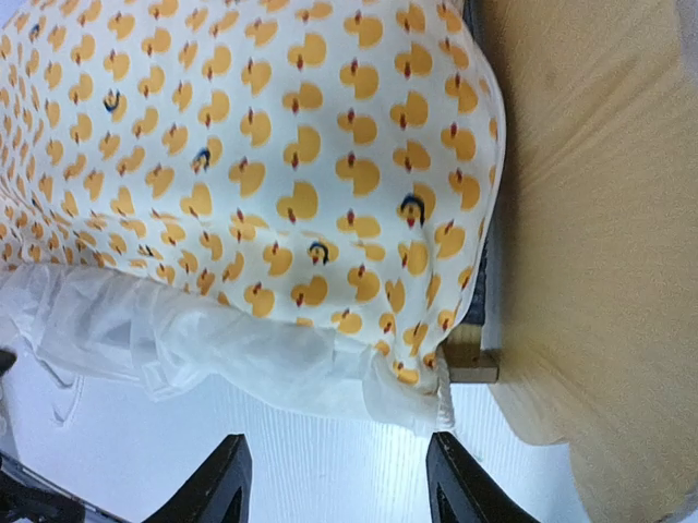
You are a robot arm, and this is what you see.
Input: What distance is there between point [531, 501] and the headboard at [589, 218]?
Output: 320 mm
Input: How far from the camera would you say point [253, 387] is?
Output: 165 mm
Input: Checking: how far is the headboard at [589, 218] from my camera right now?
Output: 92 mm
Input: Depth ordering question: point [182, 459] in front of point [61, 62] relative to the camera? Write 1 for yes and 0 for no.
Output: 0
